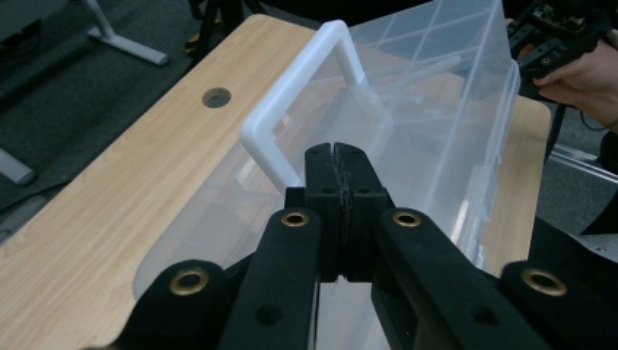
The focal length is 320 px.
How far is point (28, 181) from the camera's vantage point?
1210 mm

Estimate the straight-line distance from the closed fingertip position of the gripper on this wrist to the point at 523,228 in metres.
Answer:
0.415

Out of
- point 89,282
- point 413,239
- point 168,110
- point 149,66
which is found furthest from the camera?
point 149,66

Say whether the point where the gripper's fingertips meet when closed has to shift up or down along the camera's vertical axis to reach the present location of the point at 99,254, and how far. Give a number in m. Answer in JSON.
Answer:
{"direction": "down", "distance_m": 0.093}

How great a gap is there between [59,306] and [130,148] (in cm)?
23.1

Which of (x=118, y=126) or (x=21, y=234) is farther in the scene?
(x=118, y=126)

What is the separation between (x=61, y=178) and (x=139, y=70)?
24.99 inches

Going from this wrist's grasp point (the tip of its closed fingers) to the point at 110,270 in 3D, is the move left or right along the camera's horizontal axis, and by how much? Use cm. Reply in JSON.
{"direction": "left", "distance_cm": 25.6}

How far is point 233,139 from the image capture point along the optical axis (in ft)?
1.631

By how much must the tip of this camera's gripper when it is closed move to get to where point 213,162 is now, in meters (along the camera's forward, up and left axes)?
(0.361, 0.026, 0.153)

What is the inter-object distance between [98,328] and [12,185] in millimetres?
1250

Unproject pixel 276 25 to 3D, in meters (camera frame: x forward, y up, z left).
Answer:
(0.657, 0.311, 0.068)

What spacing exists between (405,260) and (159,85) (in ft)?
5.507

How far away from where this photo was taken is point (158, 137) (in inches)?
19.63

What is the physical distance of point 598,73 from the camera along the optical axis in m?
0.324

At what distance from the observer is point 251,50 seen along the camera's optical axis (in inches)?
24.12

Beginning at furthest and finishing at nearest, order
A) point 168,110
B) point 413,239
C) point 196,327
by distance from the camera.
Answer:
point 168,110, point 413,239, point 196,327

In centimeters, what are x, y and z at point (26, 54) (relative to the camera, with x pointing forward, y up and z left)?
(160.6, 61.5, 144.1)

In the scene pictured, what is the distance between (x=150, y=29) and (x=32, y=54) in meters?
0.585

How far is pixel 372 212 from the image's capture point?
86 millimetres

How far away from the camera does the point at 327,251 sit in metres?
0.087

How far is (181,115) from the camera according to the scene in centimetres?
52.3

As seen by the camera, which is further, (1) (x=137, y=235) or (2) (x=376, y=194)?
(1) (x=137, y=235)

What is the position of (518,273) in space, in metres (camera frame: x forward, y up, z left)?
(0.062, -0.019, -0.041)

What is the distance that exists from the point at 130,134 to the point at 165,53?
4.397 ft

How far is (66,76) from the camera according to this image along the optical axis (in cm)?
152.7

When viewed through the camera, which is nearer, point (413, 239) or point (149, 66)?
point (413, 239)
